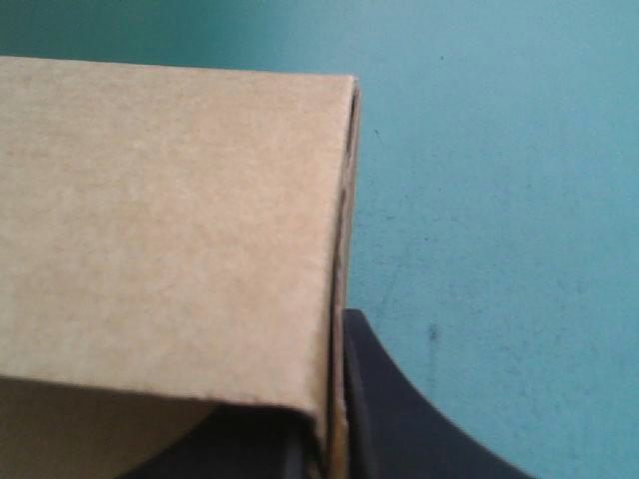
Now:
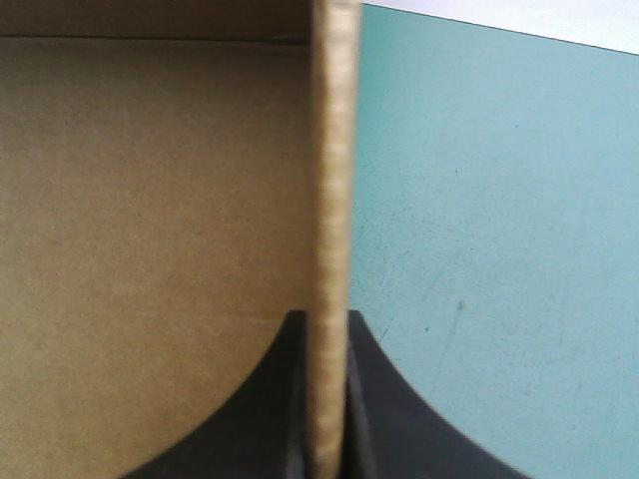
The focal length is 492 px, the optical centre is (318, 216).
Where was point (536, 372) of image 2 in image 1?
[576, 415]
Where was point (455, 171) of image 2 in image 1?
[375, 131]
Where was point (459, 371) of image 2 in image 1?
hidden
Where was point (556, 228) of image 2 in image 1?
[534, 183]
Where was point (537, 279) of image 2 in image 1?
[532, 264]
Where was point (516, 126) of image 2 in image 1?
[441, 58]
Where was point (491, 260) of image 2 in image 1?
[459, 250]
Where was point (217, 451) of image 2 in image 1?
on the gripper
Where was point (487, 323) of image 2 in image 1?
[481, 352]
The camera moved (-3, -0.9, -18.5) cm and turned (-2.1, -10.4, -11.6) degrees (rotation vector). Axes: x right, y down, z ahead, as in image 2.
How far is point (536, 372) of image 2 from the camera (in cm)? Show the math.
Same point in image 1: (576, 415)
Lens distortion: small
Without the rotation = (576, 415) rotated by (2.1, 10.4, 11.6) degrees = (646, 477)
Shift in x = 646 - 536 = 110 px
Pixels from centre = 646 - 318 = 328 px
Depth = (focal length × move right - pixels from centre × move ahead) / shift = (492 × (-3) - 328 × (-18.5)) / 110 = (-1476 - (-6068)) / 110 = 4592 / 110 = 41.7 cm
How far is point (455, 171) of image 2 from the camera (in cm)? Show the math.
Same point in image 1: (375, 131)
Lens distortion: small
Without the rotation = (375, 131) rotated by (2.1, 10.4, 11.6) degrees = (488, 132)
Shift in y = 132 - 171 = -39 px
Pixels from centre = 132 - 216 = -84 px
Depth = (focal length × move down - pixels from centre × move ahead) / shift = (492 × (-0.9) - (-84) × (-18.5)) / (-39) = (-442.8 - 1554) / (-39) = -1996.8 / (-39) = 51.2 cm
